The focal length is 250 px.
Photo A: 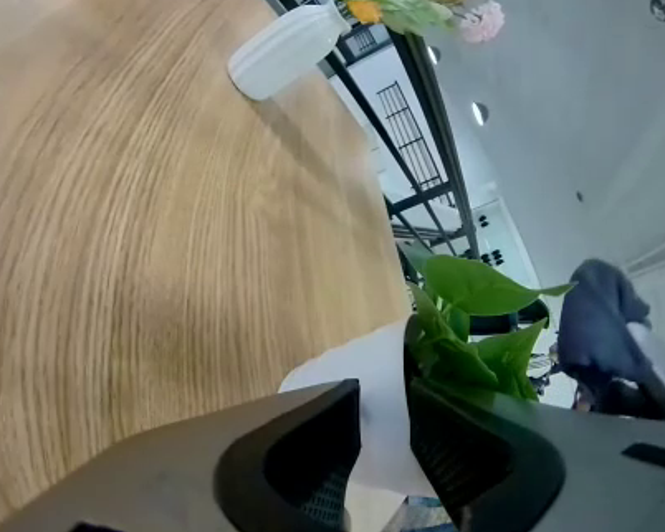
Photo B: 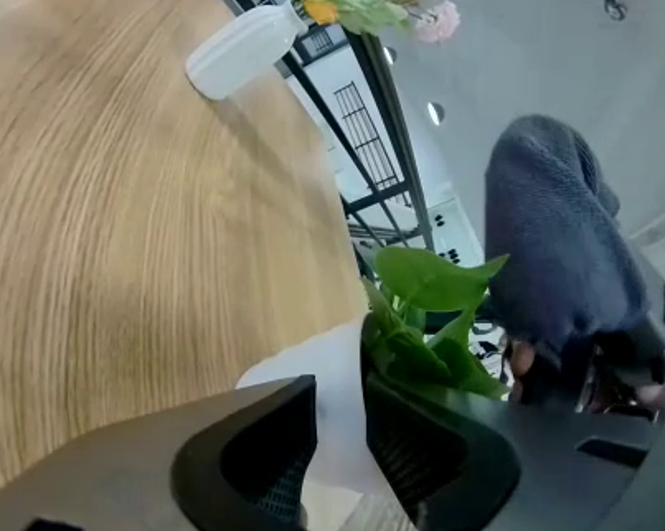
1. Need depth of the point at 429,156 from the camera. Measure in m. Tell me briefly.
About 5.816 m.
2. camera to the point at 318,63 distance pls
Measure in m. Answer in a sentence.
It's roughly 6.326 m from the lens.
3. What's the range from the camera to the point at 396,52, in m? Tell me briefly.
5.429 m, roughly.
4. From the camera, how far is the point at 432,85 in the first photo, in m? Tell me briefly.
0.620 m or so.
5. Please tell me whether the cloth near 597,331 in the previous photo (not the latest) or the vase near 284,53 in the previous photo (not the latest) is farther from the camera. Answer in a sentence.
The vase is farther.
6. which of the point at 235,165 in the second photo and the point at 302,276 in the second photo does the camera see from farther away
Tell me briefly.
The point at 302,276 in the second photo.
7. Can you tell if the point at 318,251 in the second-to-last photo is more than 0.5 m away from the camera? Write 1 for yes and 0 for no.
0
